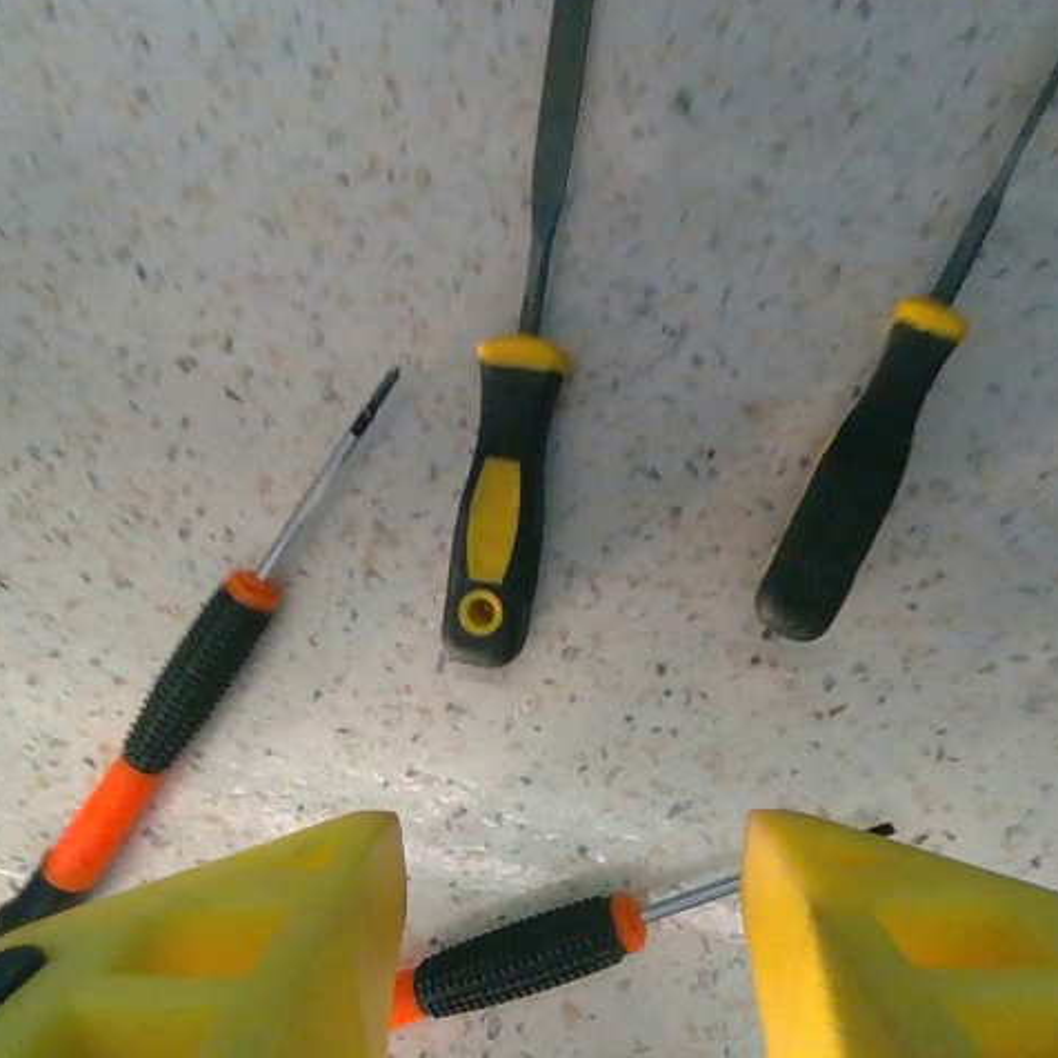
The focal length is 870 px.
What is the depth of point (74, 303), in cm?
18.1
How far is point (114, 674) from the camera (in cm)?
18.6
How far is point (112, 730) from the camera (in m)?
0.187
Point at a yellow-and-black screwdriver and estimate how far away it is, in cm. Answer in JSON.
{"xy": [839, 514], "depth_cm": 14.4}
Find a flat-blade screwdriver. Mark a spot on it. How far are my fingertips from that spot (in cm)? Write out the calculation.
Where the fingertips would meet: at (571, 856), depth ≈ 9.3 cm
Flat-blade screwdriver: at (236, 614), depth ≈ 16.9 cm
Forward = object depth − fingertip depth = 16.9 − 9.3 = 7.6 cm
Right of the fingertips ≈ -6.4 cm
Down from the fingertips ≈ -1.9 cm
Distance = √(forward² + right² + down²) = √(7.6² + (-6.4)² + (-1.9)²) = 10.1 cm
